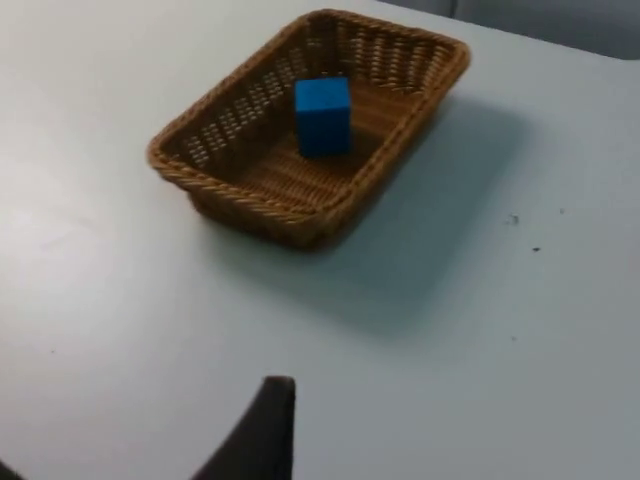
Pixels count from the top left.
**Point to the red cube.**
I can't spot any red cube.

**What distance is the basket at pixel (255,200) from the camera at?**
46.5 cm

